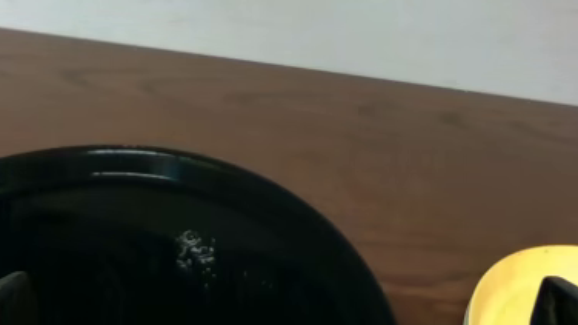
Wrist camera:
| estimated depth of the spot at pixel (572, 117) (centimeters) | 58 |
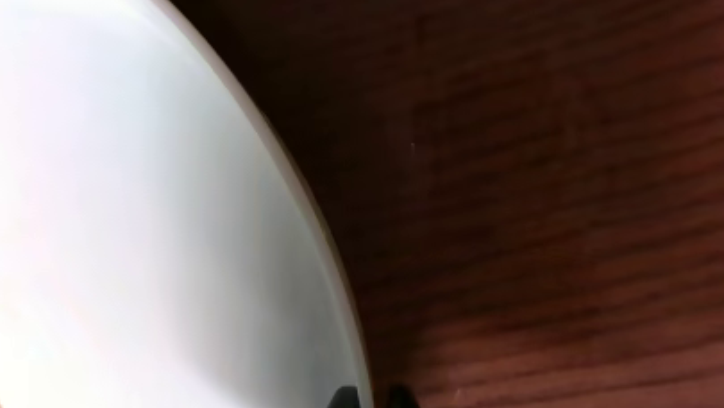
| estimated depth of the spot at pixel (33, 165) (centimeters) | 11 |
